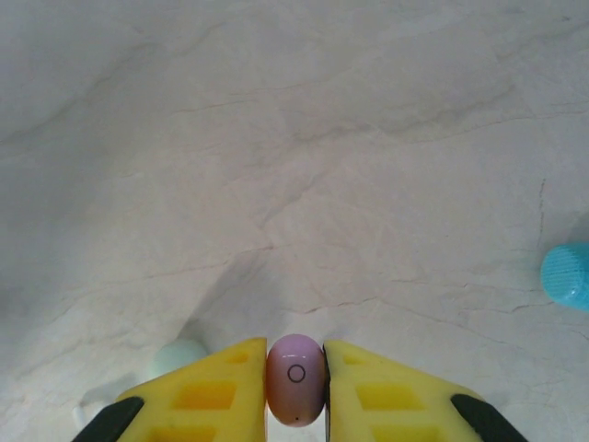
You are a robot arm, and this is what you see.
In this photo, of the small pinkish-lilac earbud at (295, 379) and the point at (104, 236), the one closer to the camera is the small pinkish-lilac earbud at (295, 379).
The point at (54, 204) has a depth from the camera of 0.289 metres.
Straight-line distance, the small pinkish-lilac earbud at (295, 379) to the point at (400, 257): 0.185 metres.
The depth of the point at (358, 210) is 0.258 metres.
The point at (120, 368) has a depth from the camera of 0.278 metres.
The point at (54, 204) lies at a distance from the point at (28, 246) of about 0.040 metres.
